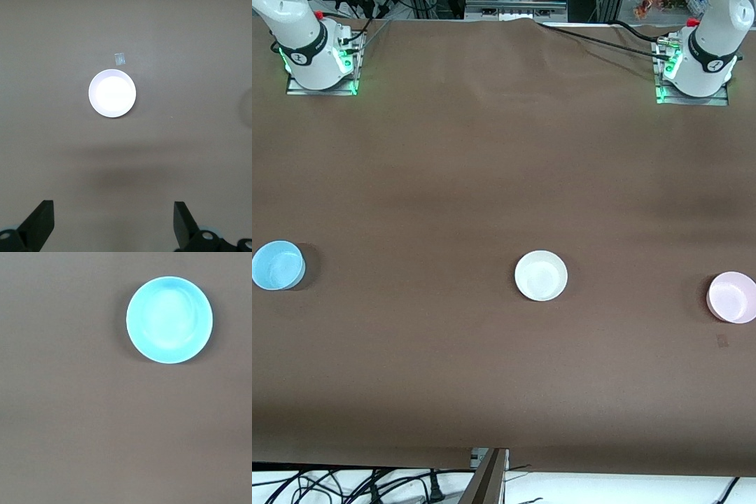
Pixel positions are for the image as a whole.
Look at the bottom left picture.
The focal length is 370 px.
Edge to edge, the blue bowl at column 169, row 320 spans 0.12 m.
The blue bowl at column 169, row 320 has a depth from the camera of 0.55 m.
